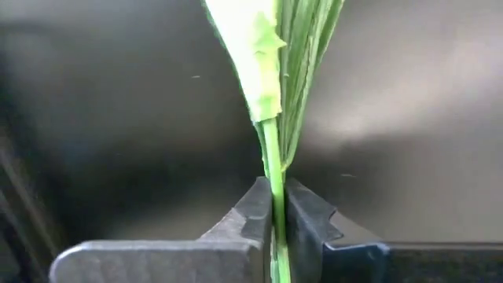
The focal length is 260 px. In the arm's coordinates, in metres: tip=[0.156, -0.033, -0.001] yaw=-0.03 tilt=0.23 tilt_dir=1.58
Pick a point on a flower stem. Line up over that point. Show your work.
Flower stem: pixel (271, 157)
Spot straight below the gripper: (275, 181)
Error right in the image ≈ -0.004 m
Error up in the image ≈ 0.018 m
Image right, in the arm's axes = (cos(yaw), sin(yaw)) = (cos(-0.03), sin(-0.03)) = (1.000, -0.030)
Image up, in the arm's axes = (-sin(yaw), cos(yaw)) = (0.030, 1.000)
Move = error right × image right + error up × image up = -0.004 × (1.000, -0.030) + 0.018 × (0.030, 1.000) = (-0.003, 0.018) m
Goal = tip + move = (0.156, -0.033) + (-0.003, 0.018) = (0.153, -0.015) m
Distance to move = √((-0.003)² + 0.018²) = 0.018 m
Lined up before moving (within 0.02 m)? 0.018 < 0.02, so yes
